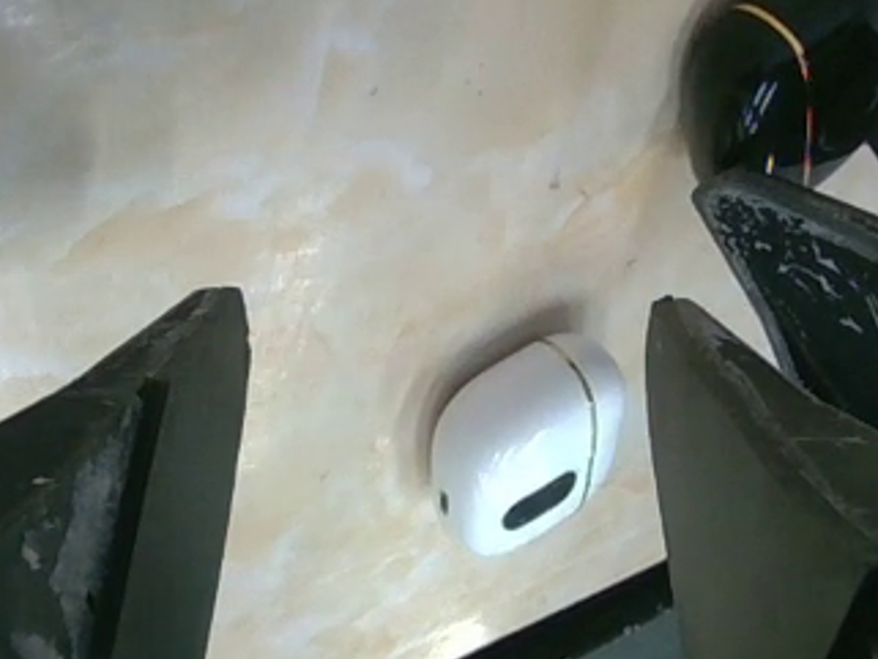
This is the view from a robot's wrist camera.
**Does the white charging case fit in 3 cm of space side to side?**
no

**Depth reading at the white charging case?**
23.5 cm

